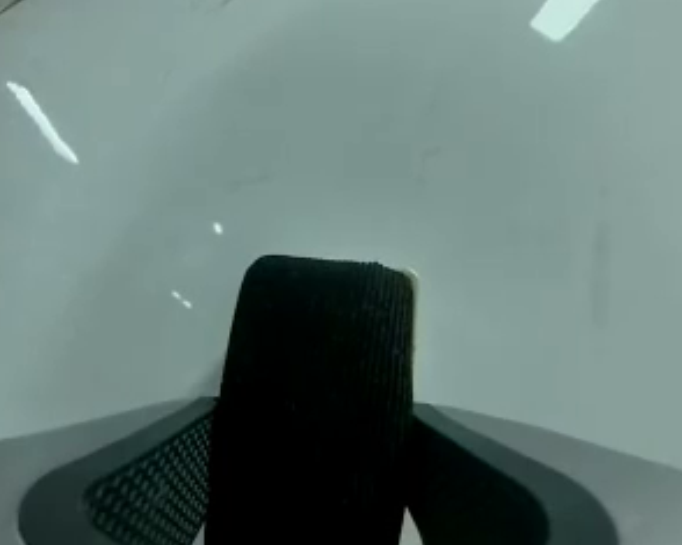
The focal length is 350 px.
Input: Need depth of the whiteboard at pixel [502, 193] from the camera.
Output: 4.9 inches.
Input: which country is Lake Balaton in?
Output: Hungary
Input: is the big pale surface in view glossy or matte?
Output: Glossy
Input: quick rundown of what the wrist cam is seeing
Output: A black ribbed block, probably an eraser, sits between two dark gripper fingers at the bottom of the view. Behind it is a large, pale, shiny surface that looks like a whiteboard, with bright light reflections and a few faint smudges.
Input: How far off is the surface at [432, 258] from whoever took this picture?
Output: 4.8 inches.
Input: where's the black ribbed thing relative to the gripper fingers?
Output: It's between the two gripper fingers.
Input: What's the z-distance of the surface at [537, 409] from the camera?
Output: 4.0 inches.
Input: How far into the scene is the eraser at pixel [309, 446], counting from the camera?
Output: 3.3 inches.
